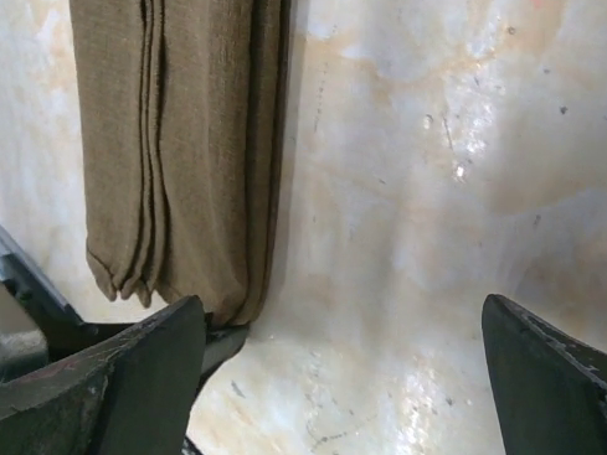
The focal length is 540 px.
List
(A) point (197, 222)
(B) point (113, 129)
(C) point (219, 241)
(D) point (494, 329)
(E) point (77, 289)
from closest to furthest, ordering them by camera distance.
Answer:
(D) point (494, 329) < (C) point (219, 241) < (A) point (197, 222) < (B) point (113, 129) < (E) point (77, 289)

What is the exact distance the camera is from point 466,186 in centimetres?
15.0

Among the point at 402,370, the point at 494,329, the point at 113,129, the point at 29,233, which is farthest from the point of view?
the point at 29,233

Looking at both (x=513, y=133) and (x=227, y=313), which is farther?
(x=227, y=313)

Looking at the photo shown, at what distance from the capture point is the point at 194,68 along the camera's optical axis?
0.231m

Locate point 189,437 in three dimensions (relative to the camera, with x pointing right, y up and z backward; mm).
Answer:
(-74, -137, -356)

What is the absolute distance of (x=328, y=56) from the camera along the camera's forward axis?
0.180 metres

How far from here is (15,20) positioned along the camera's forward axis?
0.411 metres

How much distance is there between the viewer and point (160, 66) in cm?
25.3

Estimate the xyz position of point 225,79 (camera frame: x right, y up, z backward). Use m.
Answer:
(-0.027, 0.052, -0.194)

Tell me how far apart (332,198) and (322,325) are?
5.5cm

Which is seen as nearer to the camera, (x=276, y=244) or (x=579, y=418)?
(x=579, y=418)

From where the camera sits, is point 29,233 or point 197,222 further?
point 29,233

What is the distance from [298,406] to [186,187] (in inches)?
4.46

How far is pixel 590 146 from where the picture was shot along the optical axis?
121mm

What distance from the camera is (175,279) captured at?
0.298 metres

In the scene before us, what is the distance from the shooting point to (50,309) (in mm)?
508

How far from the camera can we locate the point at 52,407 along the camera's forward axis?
0.256ft

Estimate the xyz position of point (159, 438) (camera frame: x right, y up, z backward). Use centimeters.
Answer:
(-3.0, -4.4, -11.6)

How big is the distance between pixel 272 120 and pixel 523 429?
0.138 metres

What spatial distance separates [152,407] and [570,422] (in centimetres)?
8.0

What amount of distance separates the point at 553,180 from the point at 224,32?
0.123m

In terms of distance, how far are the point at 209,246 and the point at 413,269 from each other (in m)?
0.106
